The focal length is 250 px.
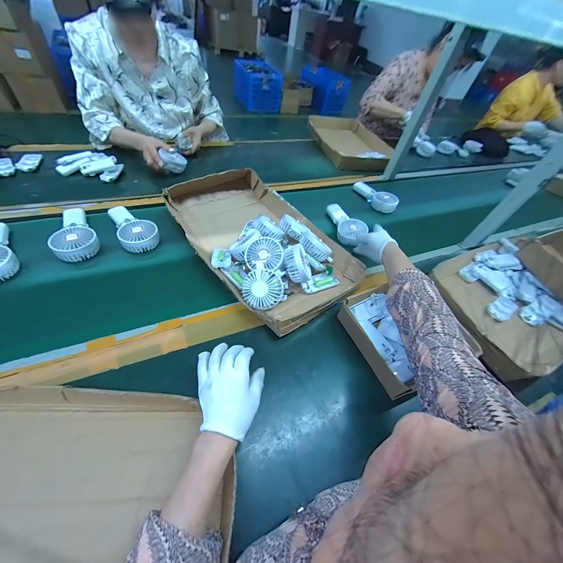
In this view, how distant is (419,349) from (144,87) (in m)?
1.15

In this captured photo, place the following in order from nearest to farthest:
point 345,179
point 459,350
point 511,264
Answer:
point 459,350 < point 511,264 < point 345,179

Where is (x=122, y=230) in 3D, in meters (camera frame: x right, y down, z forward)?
(-0.380, -0.121, 0.590)

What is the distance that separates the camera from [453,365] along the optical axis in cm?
30.9

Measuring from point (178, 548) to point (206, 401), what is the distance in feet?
0.47

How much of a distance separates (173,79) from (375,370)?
1.13 metres

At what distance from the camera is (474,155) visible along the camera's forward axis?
128.5 cm

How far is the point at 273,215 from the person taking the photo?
0.77 metres

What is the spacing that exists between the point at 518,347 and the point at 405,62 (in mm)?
1334

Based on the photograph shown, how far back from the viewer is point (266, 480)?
0.37 metres

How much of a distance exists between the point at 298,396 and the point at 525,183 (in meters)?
0.80

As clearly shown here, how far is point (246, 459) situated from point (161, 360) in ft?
0.73

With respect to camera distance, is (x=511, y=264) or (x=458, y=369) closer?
(x=458, y=369)

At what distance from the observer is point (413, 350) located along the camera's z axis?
0.38 metres

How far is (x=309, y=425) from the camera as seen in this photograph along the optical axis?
16.83 inches

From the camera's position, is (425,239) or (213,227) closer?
(213,227)

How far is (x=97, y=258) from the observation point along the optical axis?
59.7 cm

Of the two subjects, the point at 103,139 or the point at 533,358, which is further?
the point at 103,139

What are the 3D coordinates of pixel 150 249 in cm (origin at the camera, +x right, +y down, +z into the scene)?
(-32.9, -7.9, 62.0)

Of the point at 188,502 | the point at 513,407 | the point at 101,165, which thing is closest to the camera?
the point at 513,407

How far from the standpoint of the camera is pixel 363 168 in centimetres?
98.9

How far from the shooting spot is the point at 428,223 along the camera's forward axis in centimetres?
82.2

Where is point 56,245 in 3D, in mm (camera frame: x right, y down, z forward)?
(-491, -78, 538)
